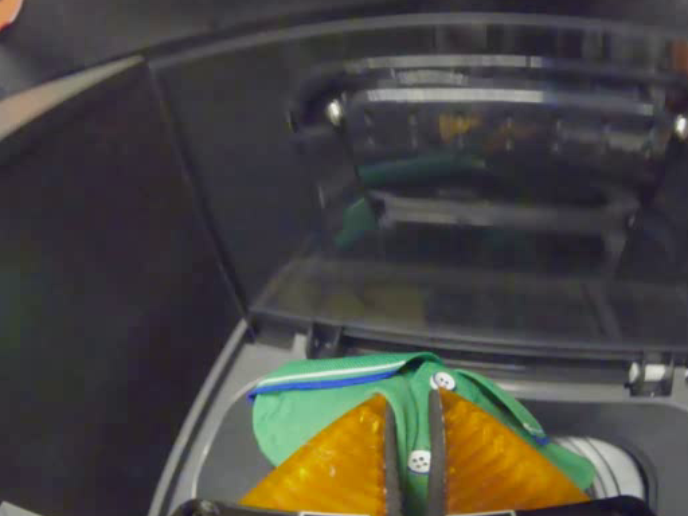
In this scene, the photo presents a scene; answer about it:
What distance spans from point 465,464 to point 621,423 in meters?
0.18

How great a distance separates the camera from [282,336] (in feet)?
0.95

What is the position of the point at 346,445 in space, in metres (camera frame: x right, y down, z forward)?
(-0.002, 0.063, 0.115)

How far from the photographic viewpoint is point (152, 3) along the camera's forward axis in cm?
49.4

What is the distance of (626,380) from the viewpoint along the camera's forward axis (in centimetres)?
19.8

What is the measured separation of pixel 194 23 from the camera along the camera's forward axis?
50.8 centimetres

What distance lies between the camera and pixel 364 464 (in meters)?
0.10

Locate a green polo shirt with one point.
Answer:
(315, 407)

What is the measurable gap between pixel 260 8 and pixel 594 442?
633mm

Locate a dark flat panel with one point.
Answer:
(18, 300)

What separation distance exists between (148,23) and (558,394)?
28.68 inches

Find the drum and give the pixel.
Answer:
(609, 461)

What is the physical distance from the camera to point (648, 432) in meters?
0.20

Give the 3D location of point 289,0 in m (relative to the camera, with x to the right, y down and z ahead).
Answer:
(-0.085, -0.365, 0.452)

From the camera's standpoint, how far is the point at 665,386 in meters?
0.18

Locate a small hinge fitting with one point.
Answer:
(649,374)

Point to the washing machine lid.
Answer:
(488,179)

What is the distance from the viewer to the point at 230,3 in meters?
0.47

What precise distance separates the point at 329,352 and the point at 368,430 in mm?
142
